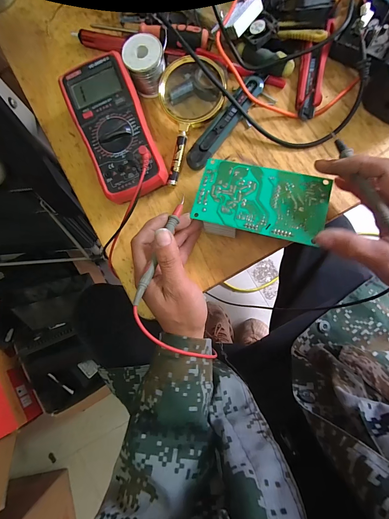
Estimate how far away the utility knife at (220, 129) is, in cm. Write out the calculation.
Edges: (261, 77), (189, 167)
Real size across the view ~ 16.0 cm
Size in pixels = sqrt((261 - 189)**2 + (167 - 77)**2) = 115 px
Focal length ~ 270 px
Distance = focal length * real size / size in pixels = 270 * 16.0 / 115 = 37.6 cm
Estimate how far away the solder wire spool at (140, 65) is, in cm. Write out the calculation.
Edges: (129, 37), (157, 96)
Real size across the view ~ 8.9 cm
Size in pixels = sqrt((157 - 129)**2 + (96 - 37)**2) = 65 px
Distance = focal length * real size / size in pixels = 270 * 8.9 / 65 = 37.0 cm
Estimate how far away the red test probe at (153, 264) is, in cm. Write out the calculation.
Edges: (183, 198), (134, 306)
Real size across the view ~ 13.0 cm
Size in pixels = sqrt((183 - 134)**2 + (306 - 198)**2) = 119 px
Distance = focal length * real size / size in pixels = 270 * 13.0 / 119 = 29.5 cm
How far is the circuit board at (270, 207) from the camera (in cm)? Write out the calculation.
Edges: (198, 186), (327, 214)
Real size across the view ~ 16.1 cm
Size in pixels = sqrt((327 - 198)**2 + (214 - 186)**2) = 132 px
Distance = focal length * real size / size in pixels = 270 * 16.1 / 132 = 32.9 cm
